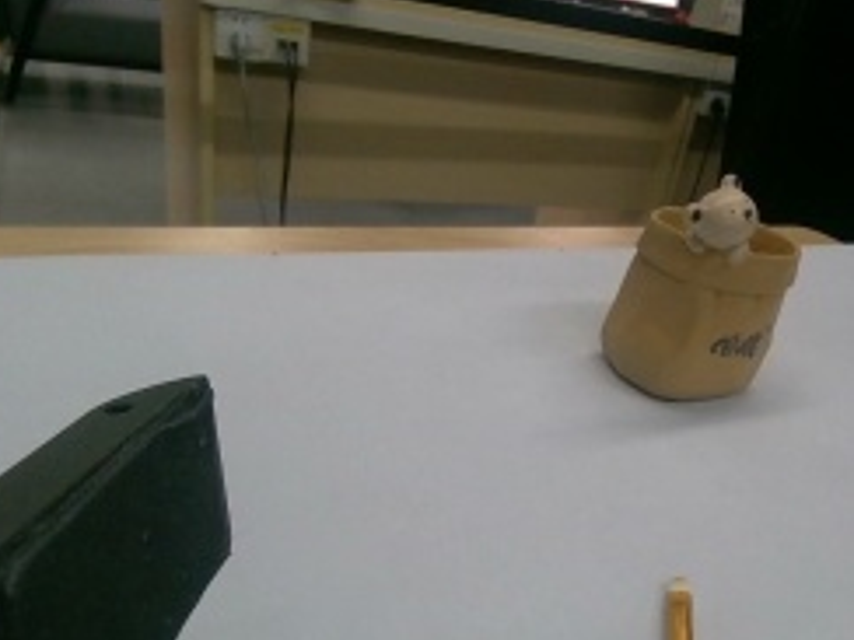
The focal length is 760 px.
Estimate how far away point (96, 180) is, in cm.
252.6
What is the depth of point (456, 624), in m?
0.224
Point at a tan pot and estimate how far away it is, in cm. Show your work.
Pixel: (687, 323)
Edge pixels: (623, 280), (772, 332)
Apparent size = sqrt((772 - 623)^2 + (332 - 280)^2) = 158 px
True size ≈ 7.6 cm
Depth = focal length * true size / apparent size = 760 * 7.6 / 158 = 36.6 cm
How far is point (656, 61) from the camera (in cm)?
174.0
